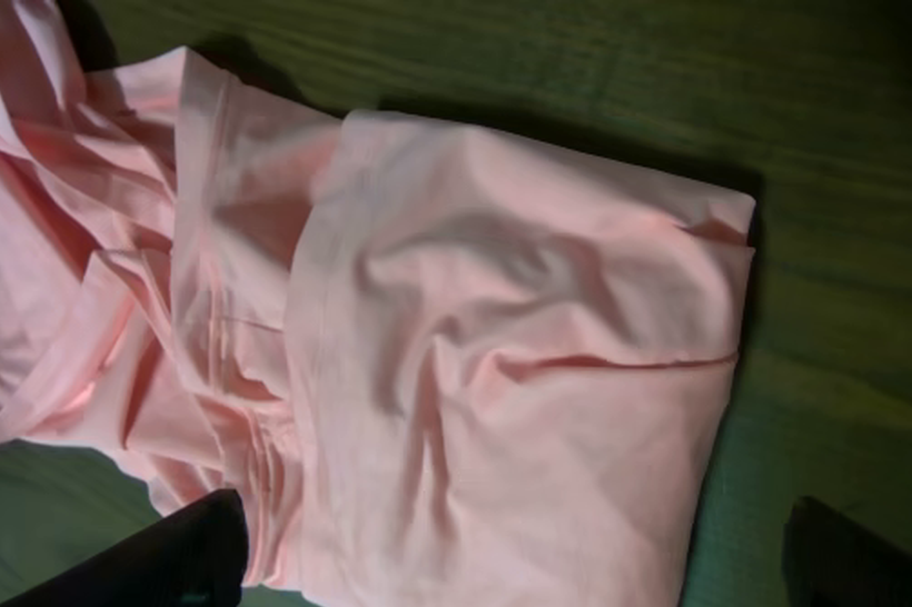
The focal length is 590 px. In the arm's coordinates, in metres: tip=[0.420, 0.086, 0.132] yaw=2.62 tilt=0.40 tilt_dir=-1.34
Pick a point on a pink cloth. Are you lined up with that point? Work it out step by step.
Pink cloth: pixel (371, 317)
Where the gripper would land: (606, 385)
Offset right in the picture: about -0.086 m
Offset up in the picture: about 0.020 m
Picture right, in the arm's axes = (cos(yaw), sin(yaw)) = (cos(2.62), sin(2.62)) = (-0.867, 0.498)
Picture up, in the arm's axes = (-sin(yaw), cos(yaw)) = (-0.498, -0.867)
Move = offset right * picture right + offset up * picture up = -0.086 * (-0.867, 0.498) + 0.020 * (-0.498, -0.867) = (0.065, -0.060) m
New position = tip + move = (0.420, 0.086) + (0.065, -0.060) = (0.485, 0.026) m
Distance to move = sqrt(0.065^2 + (-0.060)^2) = 0.088 m
Lined up (within 0.02 m)? 0.088 >= 0.02, so no
